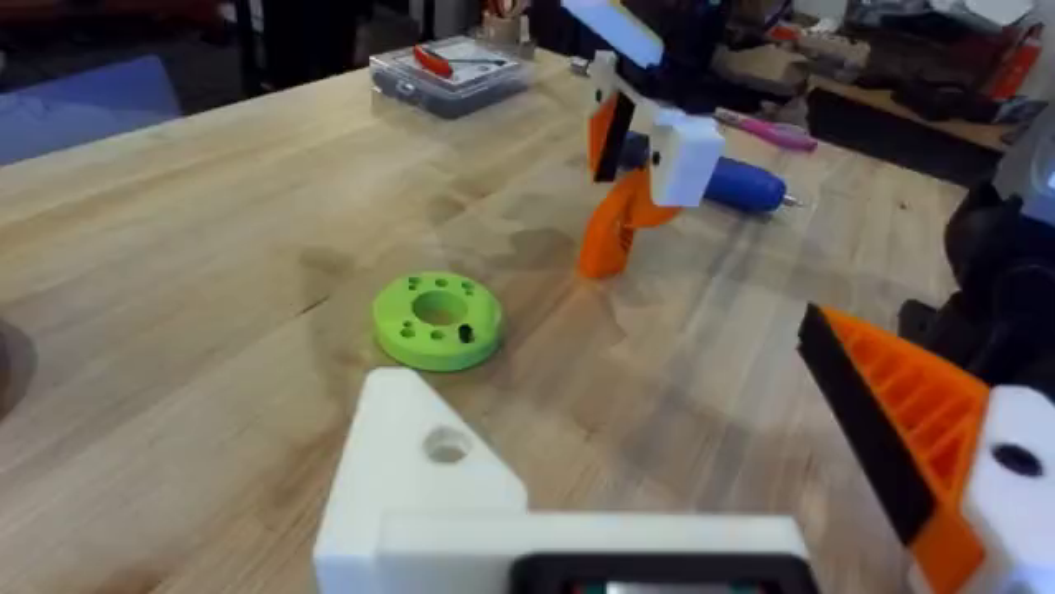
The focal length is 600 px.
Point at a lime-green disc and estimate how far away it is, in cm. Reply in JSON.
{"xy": [437, 312], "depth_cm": 42.8}
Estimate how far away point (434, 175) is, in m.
0.60
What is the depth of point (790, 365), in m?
0.45
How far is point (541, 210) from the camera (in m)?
0.58
